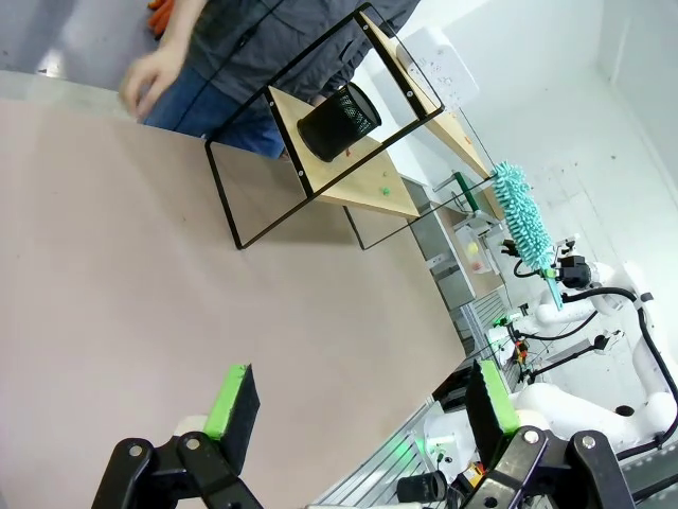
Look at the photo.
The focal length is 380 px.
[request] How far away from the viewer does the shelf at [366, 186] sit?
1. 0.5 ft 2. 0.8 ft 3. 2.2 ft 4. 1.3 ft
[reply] 3
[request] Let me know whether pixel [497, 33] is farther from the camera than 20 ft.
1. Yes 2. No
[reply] 2
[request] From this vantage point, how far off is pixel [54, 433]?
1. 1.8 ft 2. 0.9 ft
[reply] 2
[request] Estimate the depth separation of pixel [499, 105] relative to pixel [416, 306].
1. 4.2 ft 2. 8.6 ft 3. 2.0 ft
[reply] 2
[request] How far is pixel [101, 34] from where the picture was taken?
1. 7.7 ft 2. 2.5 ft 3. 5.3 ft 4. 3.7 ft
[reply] 3
